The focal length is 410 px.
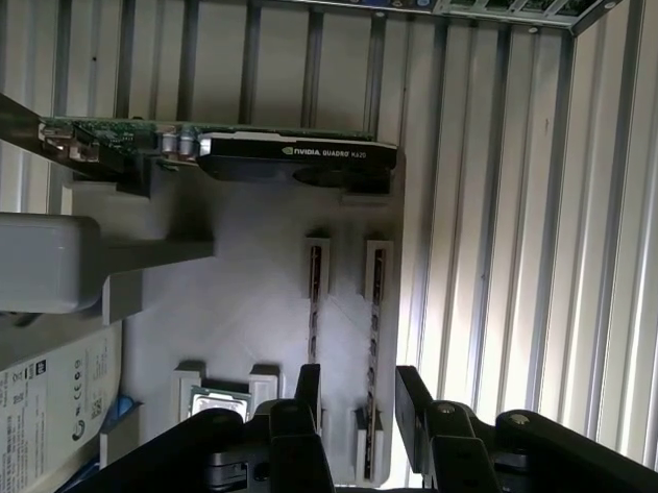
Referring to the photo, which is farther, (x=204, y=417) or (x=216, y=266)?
(x=216, y=266)

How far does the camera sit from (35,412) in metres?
0.183

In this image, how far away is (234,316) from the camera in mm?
255

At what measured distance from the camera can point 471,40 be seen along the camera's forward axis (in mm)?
253

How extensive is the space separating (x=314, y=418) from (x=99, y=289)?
8.0 centimetres

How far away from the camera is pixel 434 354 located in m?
0.261

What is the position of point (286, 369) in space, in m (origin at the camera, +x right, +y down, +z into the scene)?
(-0.027, 0.077, 0.256)

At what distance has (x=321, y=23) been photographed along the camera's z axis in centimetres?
25.3

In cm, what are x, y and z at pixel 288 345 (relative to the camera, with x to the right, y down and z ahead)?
(-2.5, 6.2, 25.6)

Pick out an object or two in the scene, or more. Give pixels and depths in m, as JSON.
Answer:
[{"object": "grey holder", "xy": [247, 298], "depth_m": 0.254}, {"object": "upright graphics card", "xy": [299, 156], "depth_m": 0.179}]

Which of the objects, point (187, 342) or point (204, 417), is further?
point (187, 342)

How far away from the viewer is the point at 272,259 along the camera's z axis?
253 millimetres

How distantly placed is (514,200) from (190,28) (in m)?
0.228

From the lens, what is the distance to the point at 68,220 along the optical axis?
12.0 cm

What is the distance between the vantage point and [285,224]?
0.252 meters

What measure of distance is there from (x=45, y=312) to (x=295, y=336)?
0.152 m

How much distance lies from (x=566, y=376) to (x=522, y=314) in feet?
0.167
